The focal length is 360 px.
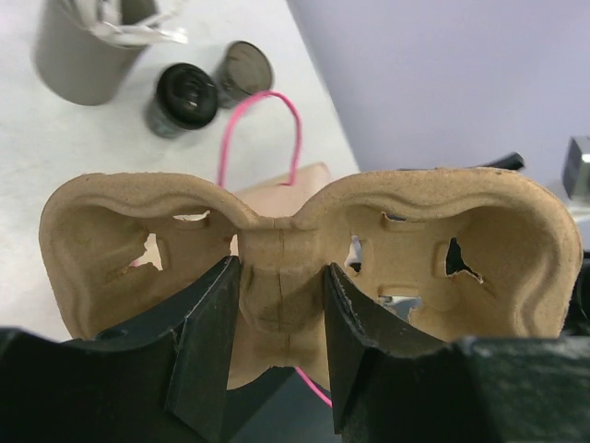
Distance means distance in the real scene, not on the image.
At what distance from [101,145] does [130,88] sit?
0.102m

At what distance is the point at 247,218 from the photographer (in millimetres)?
137

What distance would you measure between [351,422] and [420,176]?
8.4 cm

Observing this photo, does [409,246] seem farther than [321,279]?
Yes

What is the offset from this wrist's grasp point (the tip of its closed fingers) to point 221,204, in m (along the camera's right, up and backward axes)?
(-0.022, 0.025, 0.014)

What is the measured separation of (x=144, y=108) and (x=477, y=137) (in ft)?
1.982

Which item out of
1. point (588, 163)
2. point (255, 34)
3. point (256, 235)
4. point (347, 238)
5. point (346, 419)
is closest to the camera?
point (346, 419)

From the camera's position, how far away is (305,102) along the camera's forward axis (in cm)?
76.6

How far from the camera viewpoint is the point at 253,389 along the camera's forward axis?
1.940 ft

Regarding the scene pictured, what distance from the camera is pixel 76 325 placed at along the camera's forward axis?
170 millimetres

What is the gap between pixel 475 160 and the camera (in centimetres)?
72.0

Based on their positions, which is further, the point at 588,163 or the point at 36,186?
the point at 36,186

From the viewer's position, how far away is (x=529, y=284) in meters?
0.135

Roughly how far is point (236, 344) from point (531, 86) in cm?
68.2

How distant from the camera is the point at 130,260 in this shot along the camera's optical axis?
0.598 ft

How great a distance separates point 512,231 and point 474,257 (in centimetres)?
2.5

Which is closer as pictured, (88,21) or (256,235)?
(256,235)

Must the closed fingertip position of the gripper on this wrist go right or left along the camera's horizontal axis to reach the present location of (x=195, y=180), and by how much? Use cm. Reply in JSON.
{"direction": "left", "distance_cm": 3.1}

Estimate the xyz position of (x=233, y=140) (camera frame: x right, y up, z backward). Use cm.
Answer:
(-10.4, 14.8, -63.4)

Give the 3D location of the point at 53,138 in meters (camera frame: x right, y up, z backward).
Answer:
(-0.305, 0.111, -0.458)

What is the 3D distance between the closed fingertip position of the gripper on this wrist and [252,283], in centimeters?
1.4

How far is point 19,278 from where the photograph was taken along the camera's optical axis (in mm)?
416

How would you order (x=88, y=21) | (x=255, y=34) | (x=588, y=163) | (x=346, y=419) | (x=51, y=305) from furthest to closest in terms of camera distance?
(x=255, y=34), (x=51, y=305), (x=88, y=21), (x=588, y=163), (x=346, y=419)

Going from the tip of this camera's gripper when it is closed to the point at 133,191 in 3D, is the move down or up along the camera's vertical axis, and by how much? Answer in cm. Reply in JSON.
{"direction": "up", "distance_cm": 3.0}

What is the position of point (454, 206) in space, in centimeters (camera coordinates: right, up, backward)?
(5.6, 0.7, -12.4)

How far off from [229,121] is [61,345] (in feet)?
2.070

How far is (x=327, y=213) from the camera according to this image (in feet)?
0.435
